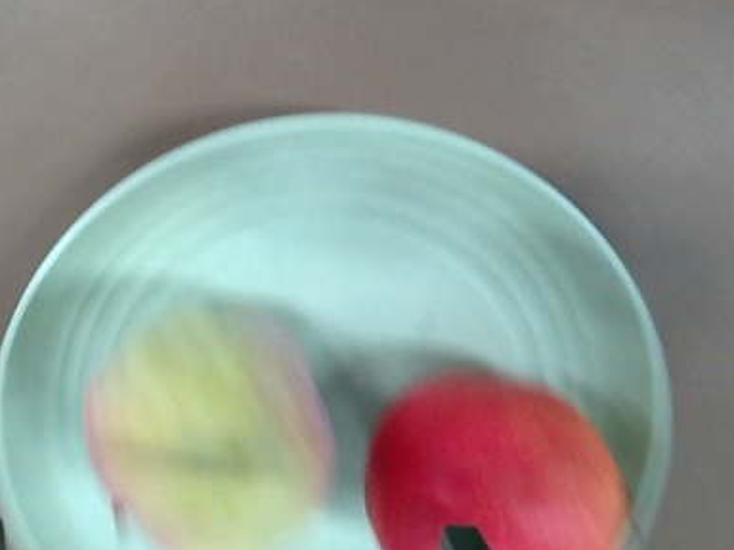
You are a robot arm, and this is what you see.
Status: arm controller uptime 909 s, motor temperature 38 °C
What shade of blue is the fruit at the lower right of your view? That fruit isn't blue; it is mostly red.
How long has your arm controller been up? 909 s
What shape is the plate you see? The plate is round.
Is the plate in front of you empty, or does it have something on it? It isn't empty; it has two pieces of fruit on it.
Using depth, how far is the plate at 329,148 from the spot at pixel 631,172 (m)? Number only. 0.105
